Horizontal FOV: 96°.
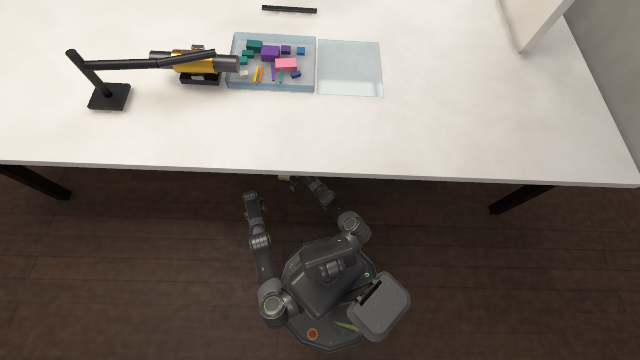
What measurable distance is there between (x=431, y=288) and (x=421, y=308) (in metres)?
0.13

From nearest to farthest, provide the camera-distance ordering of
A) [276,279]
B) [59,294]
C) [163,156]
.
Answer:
[163,156] < [276,279] < [59,294]

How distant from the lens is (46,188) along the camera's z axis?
1618 mm

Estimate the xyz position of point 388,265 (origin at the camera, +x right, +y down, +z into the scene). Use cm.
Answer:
(40.5, 50.6, 172.5)

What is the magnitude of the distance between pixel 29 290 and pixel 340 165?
5.943 feet

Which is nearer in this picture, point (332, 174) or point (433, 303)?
point (332, 174)

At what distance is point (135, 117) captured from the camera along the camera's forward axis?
1.18 metres

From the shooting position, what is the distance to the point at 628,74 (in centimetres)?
218.6

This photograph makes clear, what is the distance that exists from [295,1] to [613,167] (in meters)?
1.65

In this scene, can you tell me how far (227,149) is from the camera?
1147mm

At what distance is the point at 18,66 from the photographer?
1255mm

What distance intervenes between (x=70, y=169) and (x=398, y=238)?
6.954 ft

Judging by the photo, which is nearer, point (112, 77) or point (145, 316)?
point (112, 77)

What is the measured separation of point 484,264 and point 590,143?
85.3cm

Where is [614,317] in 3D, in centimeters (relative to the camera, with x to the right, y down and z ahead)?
(169.4, 79.1, 167.7)

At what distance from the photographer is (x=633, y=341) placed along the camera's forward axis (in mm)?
1630

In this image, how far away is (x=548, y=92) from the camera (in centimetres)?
136.8

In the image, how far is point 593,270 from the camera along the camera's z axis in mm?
1783

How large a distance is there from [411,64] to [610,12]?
2256mm

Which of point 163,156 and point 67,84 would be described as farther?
point 67,84

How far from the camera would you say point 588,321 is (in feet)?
5.45

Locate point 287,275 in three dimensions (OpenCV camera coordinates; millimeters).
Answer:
(-159, 466, 1422)

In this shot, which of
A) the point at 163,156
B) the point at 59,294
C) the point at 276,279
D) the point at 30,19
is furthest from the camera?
the point at 59,294
